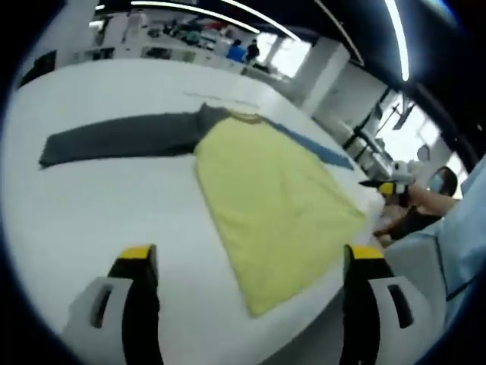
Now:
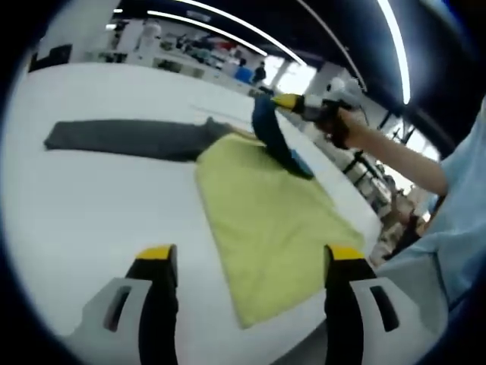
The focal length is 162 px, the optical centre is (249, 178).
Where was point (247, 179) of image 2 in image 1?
[247, 166]
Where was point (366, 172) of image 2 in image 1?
[366, 146]
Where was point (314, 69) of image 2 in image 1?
[309, 44]
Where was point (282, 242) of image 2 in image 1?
[286, 229]
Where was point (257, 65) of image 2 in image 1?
[249, 42]
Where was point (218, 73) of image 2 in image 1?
[210, 54]
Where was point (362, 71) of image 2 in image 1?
[359, 46]
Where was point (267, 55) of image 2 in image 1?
[259, 33]
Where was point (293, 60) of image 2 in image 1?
[287, 36]
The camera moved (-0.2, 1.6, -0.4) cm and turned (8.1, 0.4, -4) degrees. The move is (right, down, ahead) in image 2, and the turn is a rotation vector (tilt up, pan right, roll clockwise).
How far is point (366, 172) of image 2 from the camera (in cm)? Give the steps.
Match in image 1: (366, 146)
Lens distortion: too large to triangulate
Depth ≈ 155.7 cm
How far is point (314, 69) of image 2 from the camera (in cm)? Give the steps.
Match in image 1: (309, 44)
Lens distortion: too large to triangulate
Depth ≈ 400.9 cm
